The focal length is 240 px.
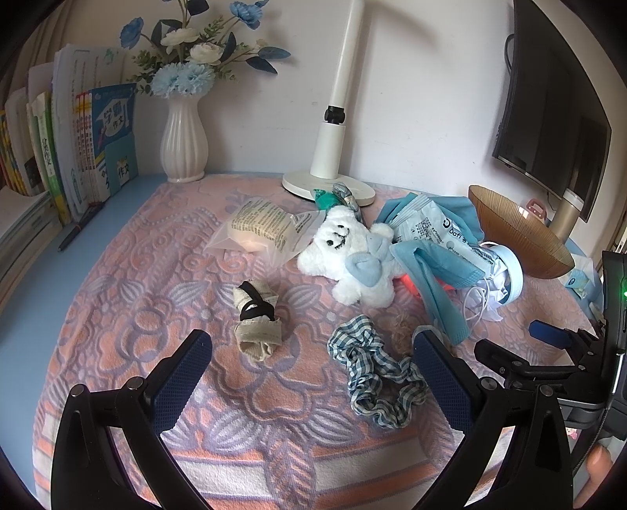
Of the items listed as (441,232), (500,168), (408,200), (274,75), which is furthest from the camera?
(500,168)

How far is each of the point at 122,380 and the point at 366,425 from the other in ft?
0.53

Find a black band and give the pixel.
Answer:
(263,310)

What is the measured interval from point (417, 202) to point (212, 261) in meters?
0.20

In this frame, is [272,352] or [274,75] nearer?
[272,352]

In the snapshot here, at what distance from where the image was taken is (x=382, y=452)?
0.11m

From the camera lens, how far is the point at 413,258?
15.2 centimetres

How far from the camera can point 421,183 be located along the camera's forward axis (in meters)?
0.52

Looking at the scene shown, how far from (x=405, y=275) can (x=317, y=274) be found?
8.7cm

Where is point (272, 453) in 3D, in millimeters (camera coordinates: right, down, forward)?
(-21, 107, 102)

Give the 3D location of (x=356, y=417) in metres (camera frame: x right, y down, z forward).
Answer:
(0.029, 0.097, 0.127)

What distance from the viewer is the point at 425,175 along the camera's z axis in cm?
50.5

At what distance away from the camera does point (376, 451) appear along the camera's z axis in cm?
10.8

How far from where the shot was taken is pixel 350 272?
7.48 inches

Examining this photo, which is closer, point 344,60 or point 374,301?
point 374,301

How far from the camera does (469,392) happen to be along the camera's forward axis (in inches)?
2.26

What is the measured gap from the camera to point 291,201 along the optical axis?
334 mm

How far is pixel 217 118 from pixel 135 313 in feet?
1.27
